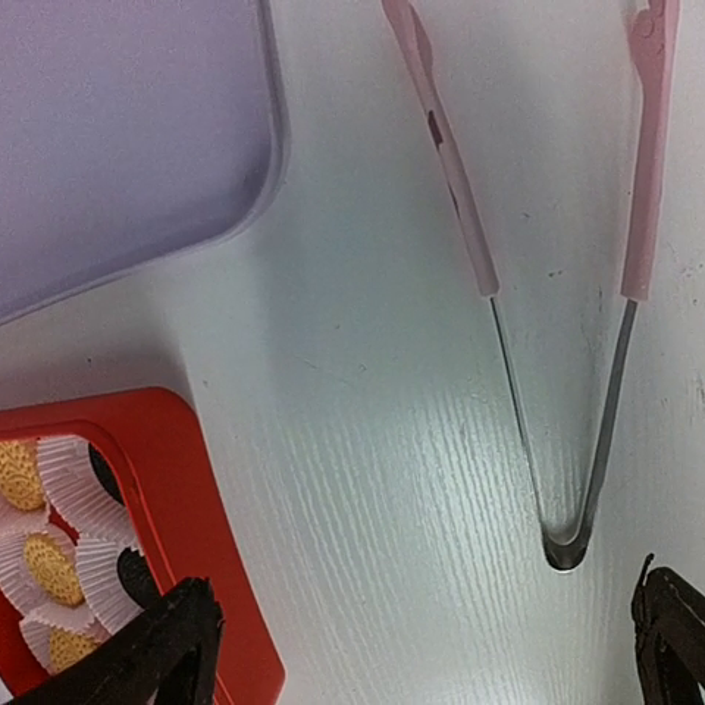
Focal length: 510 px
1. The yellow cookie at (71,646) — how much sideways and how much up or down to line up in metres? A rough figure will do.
0.22 m left, 0.17 m down
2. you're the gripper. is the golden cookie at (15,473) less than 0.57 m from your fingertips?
yes
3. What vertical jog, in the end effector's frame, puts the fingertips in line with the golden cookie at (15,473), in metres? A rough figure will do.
0.06 m down
